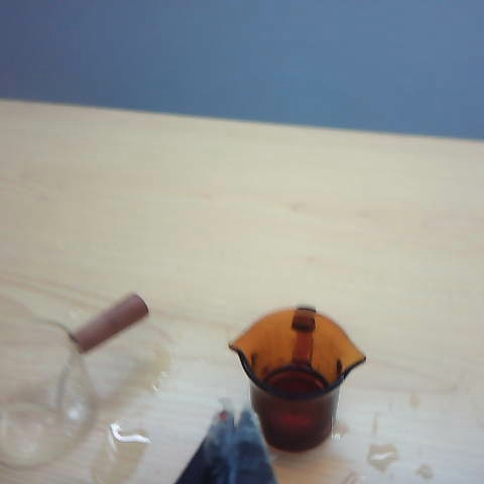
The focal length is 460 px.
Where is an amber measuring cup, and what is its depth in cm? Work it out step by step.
Position in the image: (297, 357)
Opposite edges: (280, 311), (329, 433)
Apparent size = √((329 - 280)² + (433 - 311)²) = 131 px
Physical size ≈ 7.4 cm
Distance = focal length · physical size / apparent size = 460 · 7.4 / 131 = 26.0 cm
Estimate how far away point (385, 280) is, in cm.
37.5
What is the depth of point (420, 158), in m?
0.545
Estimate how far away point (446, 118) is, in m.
0.569
